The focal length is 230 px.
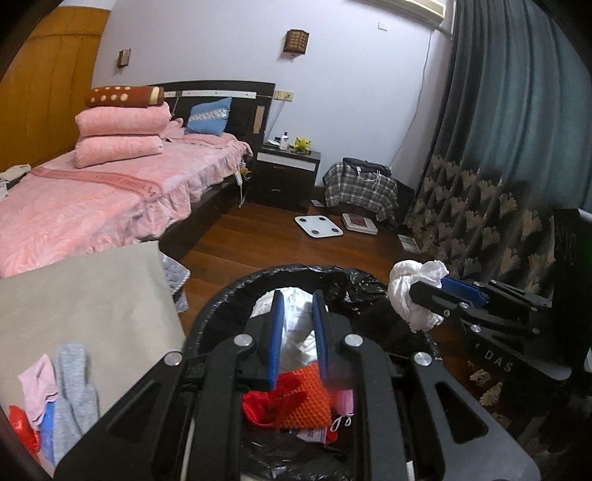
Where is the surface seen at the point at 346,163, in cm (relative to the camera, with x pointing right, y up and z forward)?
(39.2, 64.5, 174.3)

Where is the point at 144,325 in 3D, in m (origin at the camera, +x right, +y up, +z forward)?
(-0.204, -0.108, 0.237)

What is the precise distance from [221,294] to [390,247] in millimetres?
1587

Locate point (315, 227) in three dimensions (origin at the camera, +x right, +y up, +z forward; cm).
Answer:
(12.9, 11.4, 166.5)

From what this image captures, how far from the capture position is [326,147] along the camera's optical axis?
1899mm

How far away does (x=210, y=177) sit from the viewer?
1238mm

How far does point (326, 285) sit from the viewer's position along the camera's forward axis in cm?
38.5

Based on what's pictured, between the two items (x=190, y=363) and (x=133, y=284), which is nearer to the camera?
(x=190, y=363)

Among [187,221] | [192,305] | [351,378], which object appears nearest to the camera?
[351,378]

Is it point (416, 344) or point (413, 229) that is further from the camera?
point (413, 229)

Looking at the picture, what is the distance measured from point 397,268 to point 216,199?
4.347 ft

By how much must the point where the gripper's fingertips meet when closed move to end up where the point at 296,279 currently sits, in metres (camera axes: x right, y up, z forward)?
(-0.001, -0.025, 0.246)

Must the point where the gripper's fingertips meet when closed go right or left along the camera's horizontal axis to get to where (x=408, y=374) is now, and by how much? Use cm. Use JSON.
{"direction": "right", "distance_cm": 3.9}

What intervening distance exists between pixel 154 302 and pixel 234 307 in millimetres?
123

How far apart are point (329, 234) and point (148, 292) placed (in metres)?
1.409

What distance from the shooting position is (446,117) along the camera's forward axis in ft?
4.236

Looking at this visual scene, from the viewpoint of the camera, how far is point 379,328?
333mm

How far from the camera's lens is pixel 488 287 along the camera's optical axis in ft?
0.441

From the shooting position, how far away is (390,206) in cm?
183.0

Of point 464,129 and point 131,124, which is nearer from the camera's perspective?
point 131,124

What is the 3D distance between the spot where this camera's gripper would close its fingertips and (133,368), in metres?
0.226

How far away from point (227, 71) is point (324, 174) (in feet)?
4.553

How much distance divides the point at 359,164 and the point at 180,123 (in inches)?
66.77

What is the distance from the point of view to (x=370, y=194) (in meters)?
1.806

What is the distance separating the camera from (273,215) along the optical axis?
1.733 m

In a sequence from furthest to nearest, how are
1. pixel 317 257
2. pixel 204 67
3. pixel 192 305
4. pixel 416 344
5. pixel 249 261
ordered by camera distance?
pixel 204 67 > pixel 317 257 > pixel 249 261 > pixel 192 305 > pixel 416 344

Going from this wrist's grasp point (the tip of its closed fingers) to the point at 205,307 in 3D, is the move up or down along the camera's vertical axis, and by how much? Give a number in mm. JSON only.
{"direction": "down", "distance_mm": 50}
